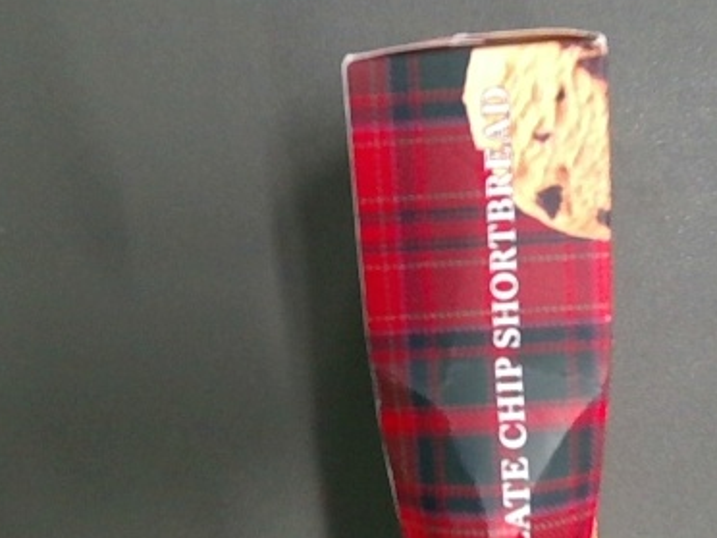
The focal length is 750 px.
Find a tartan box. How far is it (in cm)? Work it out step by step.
Pixel: (490, 388)
Edge pixels: (379, 411), (607, 396)
Span in the image = √((607 − 379)² + (411 − 396)²) = 228 px
Real span ≈ 3.8 cm
Distance from the camera = focal length × real span ÷ span in the image = 750 × 3.8 ÷ 228 = 12.5 cm
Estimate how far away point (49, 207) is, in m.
0.20
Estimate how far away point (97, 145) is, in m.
0.20
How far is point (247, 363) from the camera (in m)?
0.21
